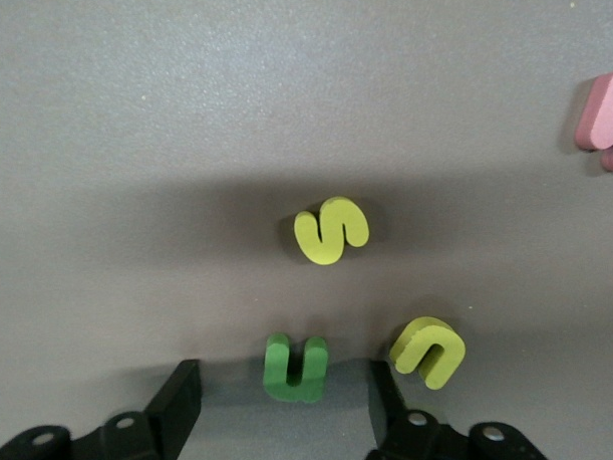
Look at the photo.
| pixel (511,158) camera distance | 13.7 cm. |
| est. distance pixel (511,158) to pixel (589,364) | 9.4 cm. |
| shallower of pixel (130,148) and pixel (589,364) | Pixel (130,148). |
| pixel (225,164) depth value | 13.2 cm. |
